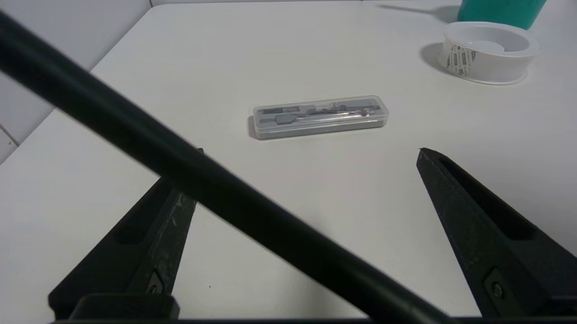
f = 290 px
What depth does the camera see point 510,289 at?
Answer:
7.0 cm
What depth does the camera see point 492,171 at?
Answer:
23.5 cm
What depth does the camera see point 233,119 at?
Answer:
29.1 cm
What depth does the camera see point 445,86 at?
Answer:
32.7 cm
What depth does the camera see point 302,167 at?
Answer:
24.2 cm
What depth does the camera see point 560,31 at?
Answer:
43.2 cm
